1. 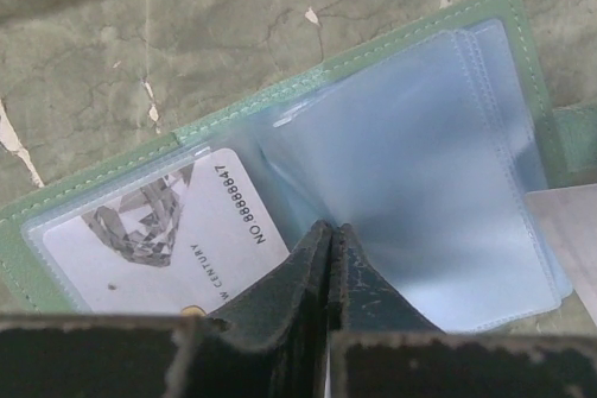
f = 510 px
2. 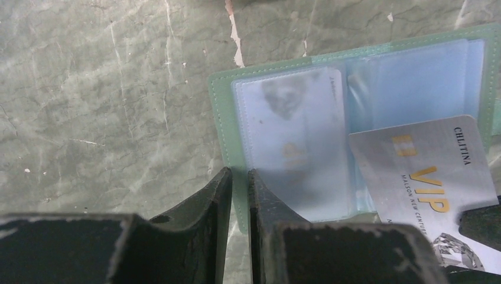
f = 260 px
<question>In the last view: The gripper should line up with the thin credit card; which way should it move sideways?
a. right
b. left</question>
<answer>a</answer>
